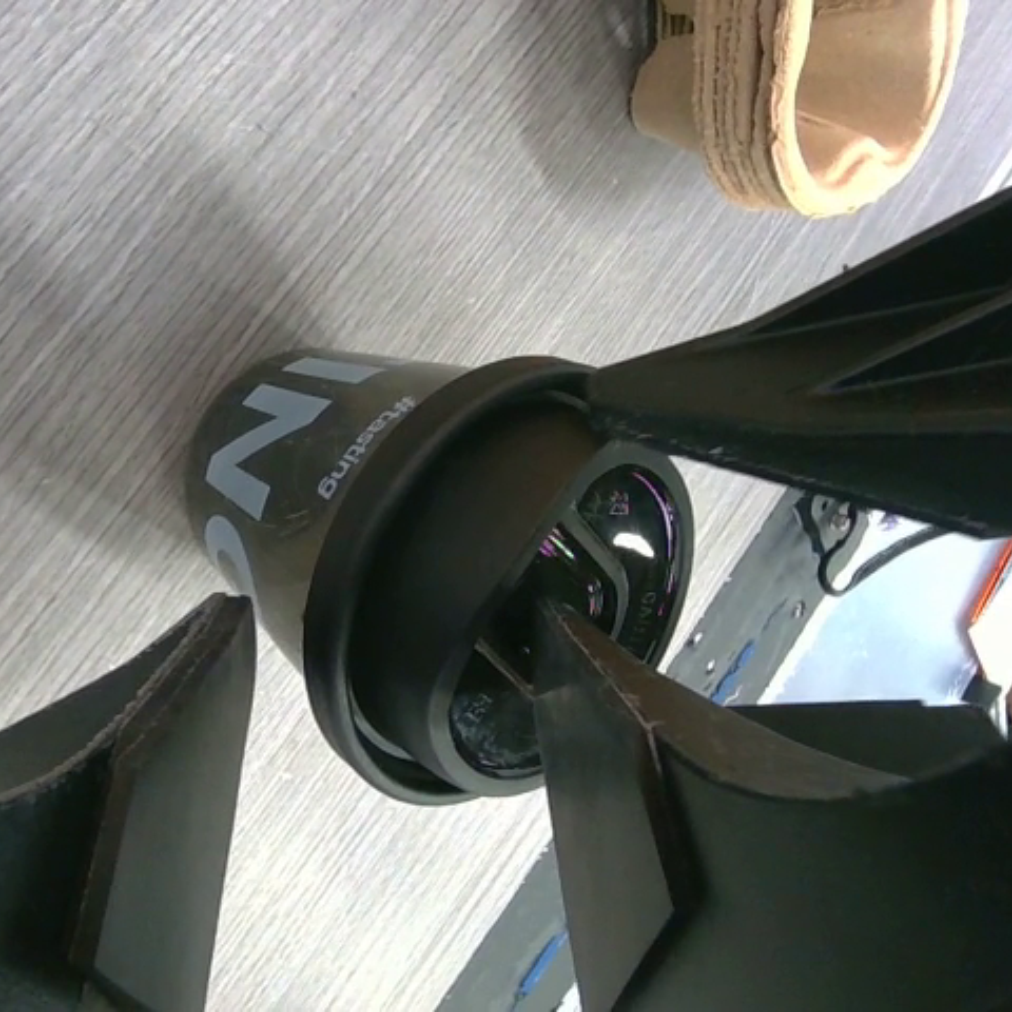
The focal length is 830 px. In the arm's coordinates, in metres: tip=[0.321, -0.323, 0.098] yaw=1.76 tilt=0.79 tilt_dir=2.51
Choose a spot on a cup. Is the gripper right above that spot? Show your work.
Cup: pixel (262, 454)
Going straight down, the gripper lands at: (388, 611)
Gap right in the picture ≈ -0.006 m
Gap up in the picture ≈ 0.023 m
Picture right, in the arm's axes = (cos(yaw), sin(yaw)) = (cos(1.76), sin(1.76)) = (-0.188, 0.982)
Picture up, in the arm's axes = (-sin(yaw), cos(yaw)) = (-0.982, -0.188)
Move = gap right × picture right + gap up × picture up = -0.006 × (-0.188, 0.982) + 0.023 × (-0.982, -0.188) = (-0.021, -0.010) m
New position = tip + move = (0.321, -0.323) + (-0.021, -0.010) = (0.300, -0.333) m
Length of the move = √((-0.021)² + (-0.010)²) = 0.023 m
Lined up (within 0.02 m)? 0.023 ≥ 0.02, so no
